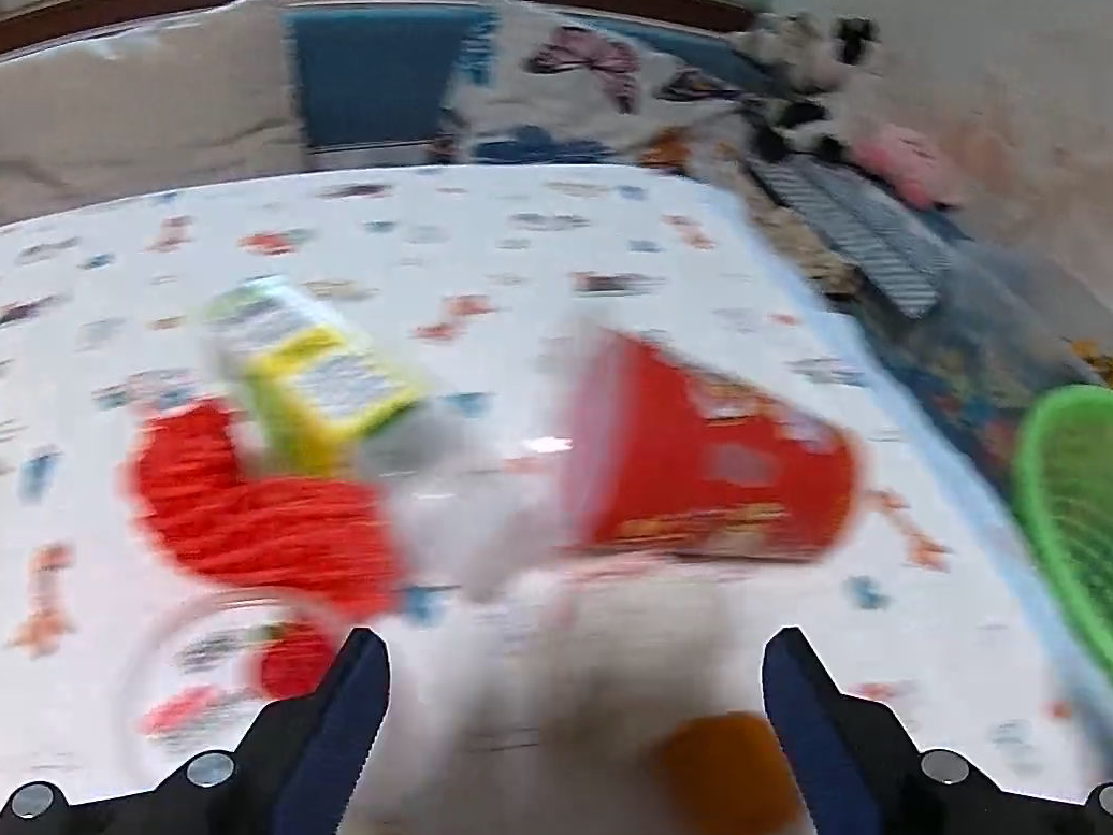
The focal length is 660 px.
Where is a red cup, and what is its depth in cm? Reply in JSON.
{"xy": [682, 458], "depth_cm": 20.2}
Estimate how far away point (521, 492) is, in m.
0.20
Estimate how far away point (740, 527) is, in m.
0.22
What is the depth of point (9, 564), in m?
0.19
